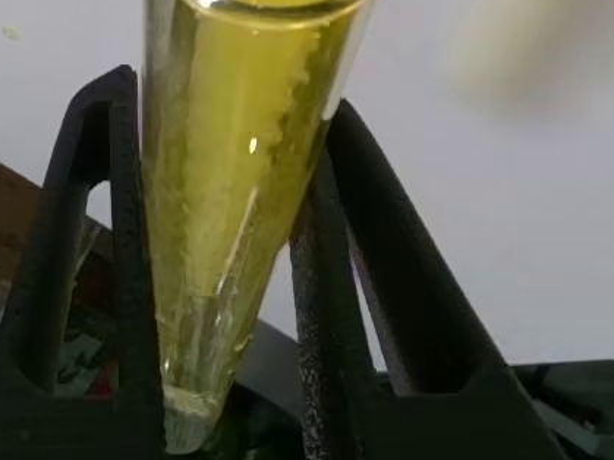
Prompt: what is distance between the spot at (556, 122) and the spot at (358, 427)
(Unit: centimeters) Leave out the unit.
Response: 16

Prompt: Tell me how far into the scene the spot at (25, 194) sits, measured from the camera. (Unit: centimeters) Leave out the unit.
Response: 244

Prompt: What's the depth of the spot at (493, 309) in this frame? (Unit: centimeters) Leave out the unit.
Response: 35

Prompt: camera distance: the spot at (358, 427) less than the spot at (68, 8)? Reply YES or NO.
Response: YES

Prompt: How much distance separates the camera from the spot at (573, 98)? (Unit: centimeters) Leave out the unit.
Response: 22

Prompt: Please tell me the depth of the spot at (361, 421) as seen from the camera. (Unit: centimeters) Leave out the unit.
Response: 8

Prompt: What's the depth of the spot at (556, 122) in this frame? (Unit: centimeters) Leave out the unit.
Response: 23

